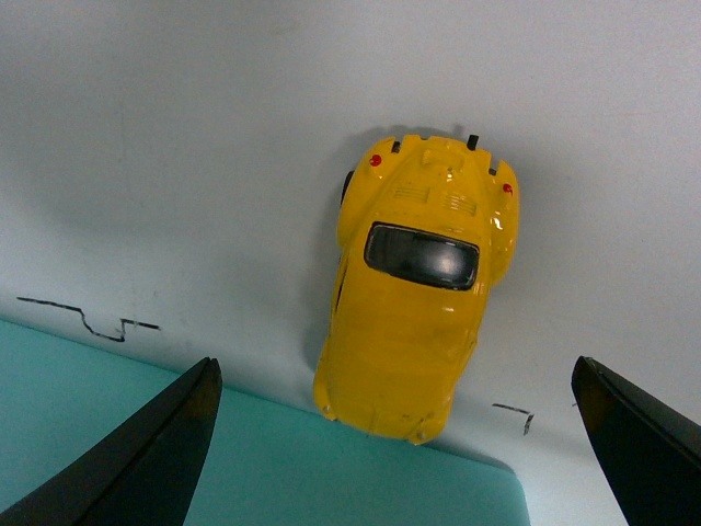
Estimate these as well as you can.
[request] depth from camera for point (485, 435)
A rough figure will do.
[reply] 18cm
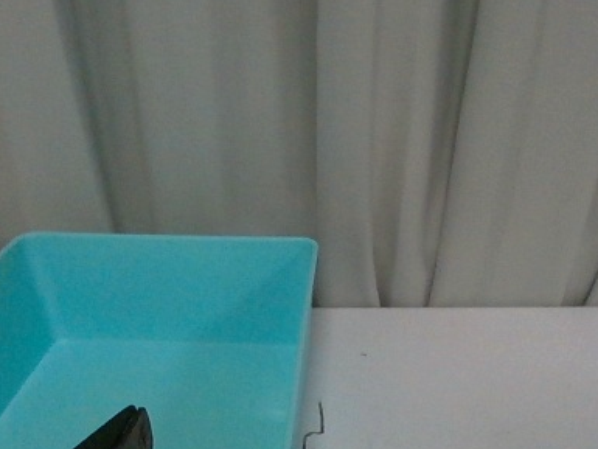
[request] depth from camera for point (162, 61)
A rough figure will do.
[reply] 47cm
